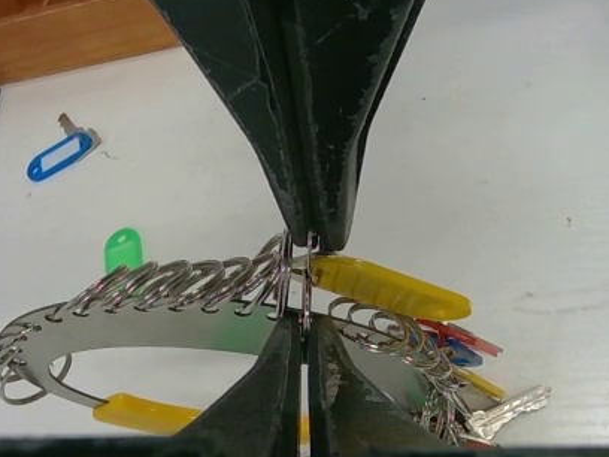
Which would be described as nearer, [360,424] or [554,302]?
[360,424]

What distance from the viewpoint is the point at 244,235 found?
30.7 centimetres

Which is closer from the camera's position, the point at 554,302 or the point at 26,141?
the point at 554,302

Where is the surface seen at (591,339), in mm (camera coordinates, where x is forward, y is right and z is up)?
(227, 115, -44)

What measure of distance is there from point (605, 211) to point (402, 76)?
0.134 meters

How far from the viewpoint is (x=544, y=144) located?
0.920 feet

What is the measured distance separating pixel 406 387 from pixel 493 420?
0.081 meters

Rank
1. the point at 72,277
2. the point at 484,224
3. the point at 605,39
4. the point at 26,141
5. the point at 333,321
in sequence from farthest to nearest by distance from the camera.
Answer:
the point at 26,141, the point at 72,277, the point at 605,39, the point at 484,224, the point at 333,321

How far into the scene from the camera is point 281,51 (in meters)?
0.087

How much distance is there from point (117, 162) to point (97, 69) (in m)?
0.099

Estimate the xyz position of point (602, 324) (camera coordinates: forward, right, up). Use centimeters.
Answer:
(22.9, 12.0, -3.9)

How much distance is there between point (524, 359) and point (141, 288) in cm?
16.0

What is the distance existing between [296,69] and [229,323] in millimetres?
77

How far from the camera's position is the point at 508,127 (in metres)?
0.292

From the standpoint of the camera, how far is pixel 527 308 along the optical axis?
9.51 inches

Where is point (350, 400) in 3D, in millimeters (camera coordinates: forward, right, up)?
(91, 7, -27)

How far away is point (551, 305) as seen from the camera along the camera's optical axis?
0.239 m

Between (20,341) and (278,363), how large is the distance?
89 mm

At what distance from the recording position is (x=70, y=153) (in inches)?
15.11

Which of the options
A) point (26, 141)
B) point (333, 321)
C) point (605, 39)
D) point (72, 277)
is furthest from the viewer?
point (26, 141)

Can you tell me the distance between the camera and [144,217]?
1.105 ft

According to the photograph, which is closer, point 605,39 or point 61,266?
point 605,39

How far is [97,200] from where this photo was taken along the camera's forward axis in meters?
0.355
